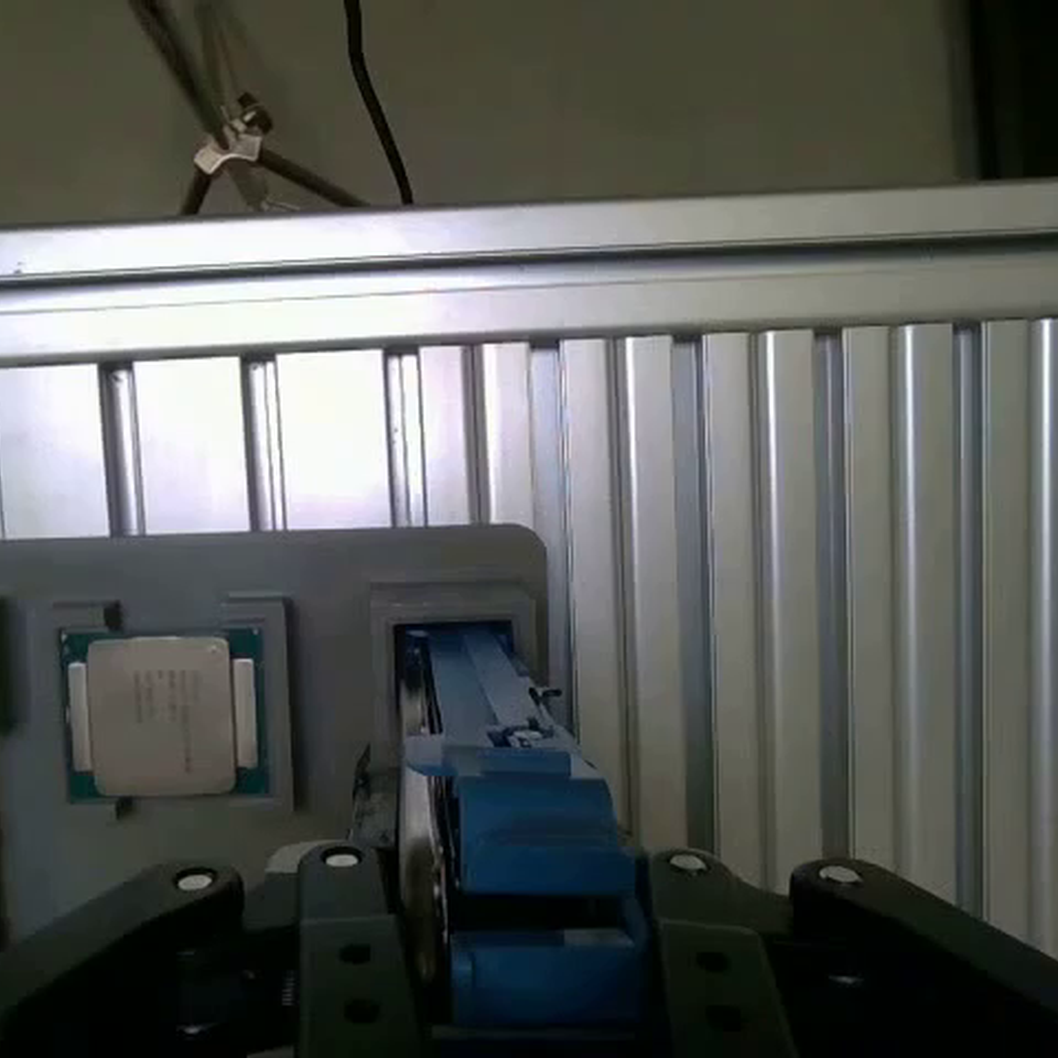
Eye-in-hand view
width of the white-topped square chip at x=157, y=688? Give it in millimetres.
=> 36 millimetres
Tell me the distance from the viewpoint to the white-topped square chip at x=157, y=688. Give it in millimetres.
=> 222 millimetres
